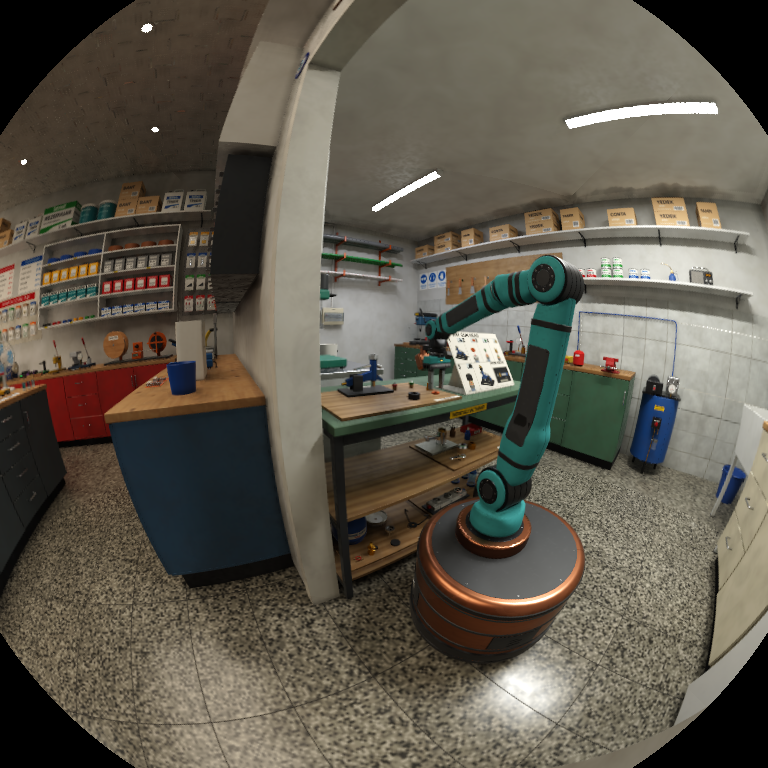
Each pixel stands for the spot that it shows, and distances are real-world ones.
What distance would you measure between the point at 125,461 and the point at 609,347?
3.62m

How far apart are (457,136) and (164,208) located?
3244 millimetres

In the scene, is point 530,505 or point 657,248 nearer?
point 530,505

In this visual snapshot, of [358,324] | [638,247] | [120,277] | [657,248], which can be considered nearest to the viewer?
[657,248]

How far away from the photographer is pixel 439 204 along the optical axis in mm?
2851

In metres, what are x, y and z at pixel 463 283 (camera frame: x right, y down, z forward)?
(1.160, -1.466, 3.728)

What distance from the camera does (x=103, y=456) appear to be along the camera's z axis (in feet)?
5.47

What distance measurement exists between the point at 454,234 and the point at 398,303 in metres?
1.47

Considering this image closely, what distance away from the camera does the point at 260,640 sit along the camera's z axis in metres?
0.64

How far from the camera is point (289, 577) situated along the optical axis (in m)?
1.01

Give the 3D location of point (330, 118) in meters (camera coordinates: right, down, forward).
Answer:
(-0.170, -0.845, 0.575)

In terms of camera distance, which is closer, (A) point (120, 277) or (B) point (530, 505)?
(B) point (530, 505)

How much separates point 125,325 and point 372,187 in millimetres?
3369

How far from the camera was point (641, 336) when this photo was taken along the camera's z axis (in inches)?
72.19

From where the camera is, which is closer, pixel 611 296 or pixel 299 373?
pixel 299 373

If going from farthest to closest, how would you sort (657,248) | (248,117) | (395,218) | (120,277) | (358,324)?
(358,324) → (395,218) → (120,277) → (657,248) → (248,117)

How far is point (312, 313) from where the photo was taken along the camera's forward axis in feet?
2.30

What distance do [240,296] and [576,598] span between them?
2.37 metres

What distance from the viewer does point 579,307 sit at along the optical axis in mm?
2387

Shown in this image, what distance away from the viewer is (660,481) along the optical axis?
4.705 feet

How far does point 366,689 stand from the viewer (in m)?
0.50

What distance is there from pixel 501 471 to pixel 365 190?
308.6cm

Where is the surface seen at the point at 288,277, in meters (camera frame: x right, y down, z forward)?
(-0.246, -0.274, 0.645)
